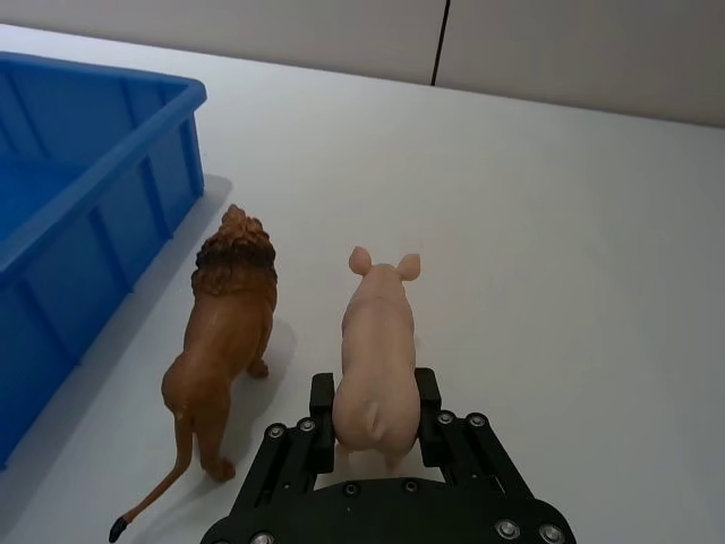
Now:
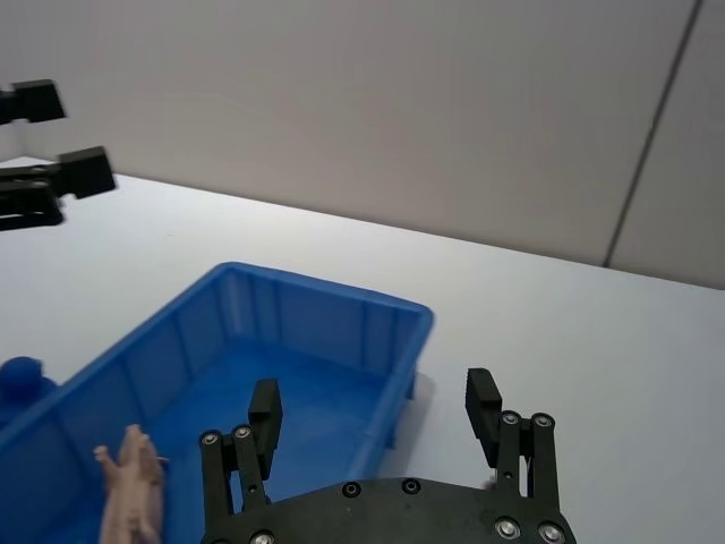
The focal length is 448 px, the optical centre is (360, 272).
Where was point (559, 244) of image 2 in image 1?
[384, 65]
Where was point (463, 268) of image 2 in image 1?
[280, 86]
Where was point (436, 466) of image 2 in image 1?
hidden
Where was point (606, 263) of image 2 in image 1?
[432, 82]
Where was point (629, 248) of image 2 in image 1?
[450, 65]
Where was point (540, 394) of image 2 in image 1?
[343, 187]
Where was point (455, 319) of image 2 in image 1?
[264, 130]
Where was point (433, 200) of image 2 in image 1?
[248, 18]
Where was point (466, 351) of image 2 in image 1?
[270, 157]
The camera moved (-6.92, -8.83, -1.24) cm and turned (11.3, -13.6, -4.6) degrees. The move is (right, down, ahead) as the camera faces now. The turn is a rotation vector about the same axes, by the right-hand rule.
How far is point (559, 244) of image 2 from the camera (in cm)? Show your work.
Match in image 1: (384, 65)
Lens distortion: small
Without the rotation = (384, 65) rotated by (-11.3, 13.6, 4.6) degrees = (502, 165)
Disparity in y = 165 − 244 = -79 px
Pixels from centre = 165 − 272 = -107 px
Depth = (focal length × move down − pixels from centre × move ahead) ÷ disparity = (448 × (-8.83) − (-107) × (-1.24)) ÷ (-79) = (-3955.84 − 132.68) ÷ (-79) = -4088.52 ÷ (-79) = 51.8 cm
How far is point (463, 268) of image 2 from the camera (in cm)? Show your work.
Match in image 1: (280, 86)
Lens distortion: small
Without the rotation = (280, 86) rotated by (-11.3, 13.6, 4.6) degrees = (400, 183)
Disparity in y = 183 − 268 = -85 px
Pixels from centre = 183 − 272 = -89 px
Depth = (focal length × move down − pixels from centre × move ahead) ÷ disparity = (448 × (-8.83) − (-89) × (-1.24)) ÷ (-85) = (-3955.84 − 110.36) ÷ (-85) = -4066.2 ÷ (-85) = 47.8 cm
